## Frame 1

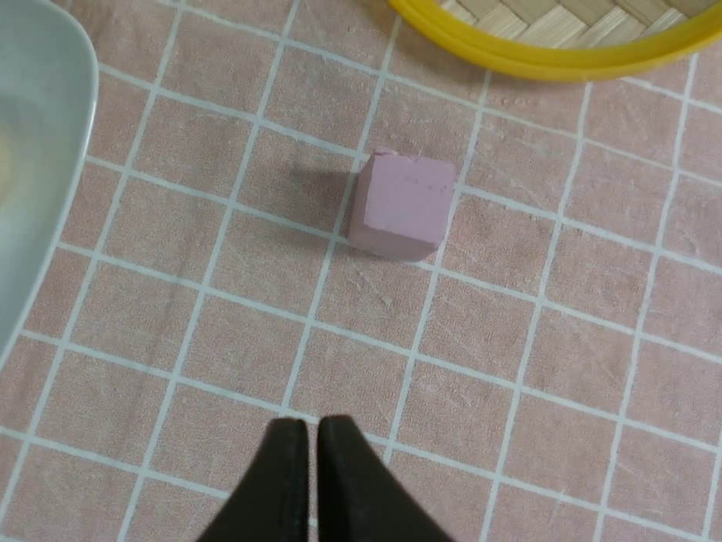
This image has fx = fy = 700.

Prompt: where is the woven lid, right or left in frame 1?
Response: Right

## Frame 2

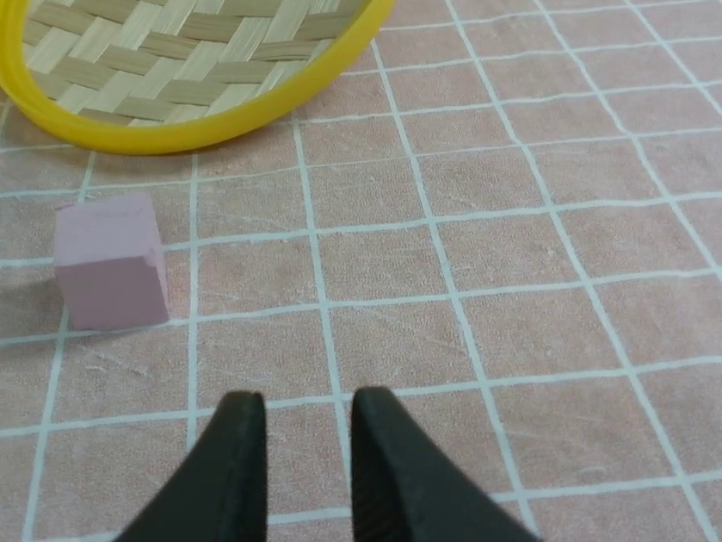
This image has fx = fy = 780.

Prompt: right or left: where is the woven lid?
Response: Left

